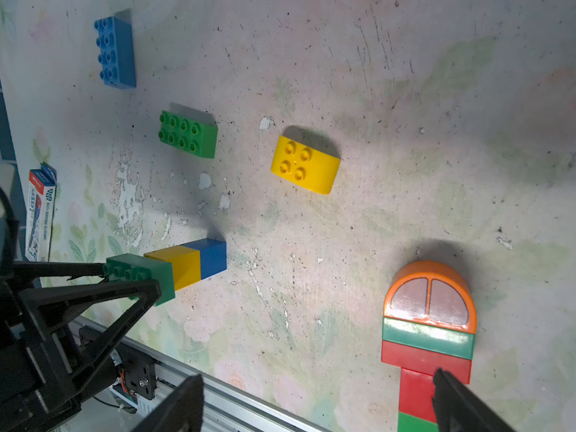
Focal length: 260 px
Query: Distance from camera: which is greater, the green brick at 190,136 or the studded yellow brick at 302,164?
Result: green brick
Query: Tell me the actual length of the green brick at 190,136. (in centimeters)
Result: 6.8
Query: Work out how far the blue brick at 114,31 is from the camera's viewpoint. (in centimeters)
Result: 29.6
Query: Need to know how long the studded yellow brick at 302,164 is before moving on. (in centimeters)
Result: 5.9
